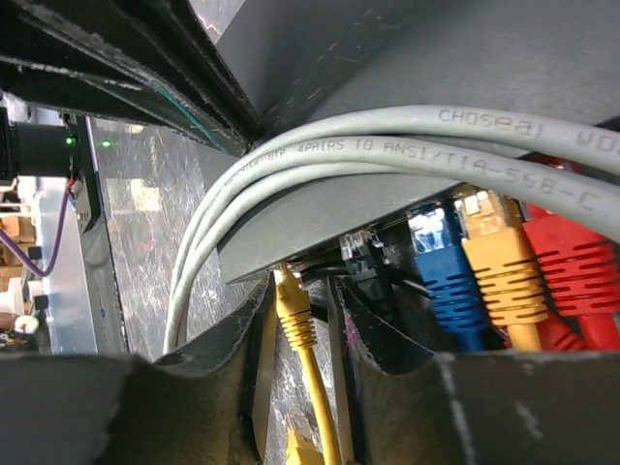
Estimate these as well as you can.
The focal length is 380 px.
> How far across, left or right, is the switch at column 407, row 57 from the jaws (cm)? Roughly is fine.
3 cm to the right
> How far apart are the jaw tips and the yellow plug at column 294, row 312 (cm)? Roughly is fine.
1 cm
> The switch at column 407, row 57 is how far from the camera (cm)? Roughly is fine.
10 cm
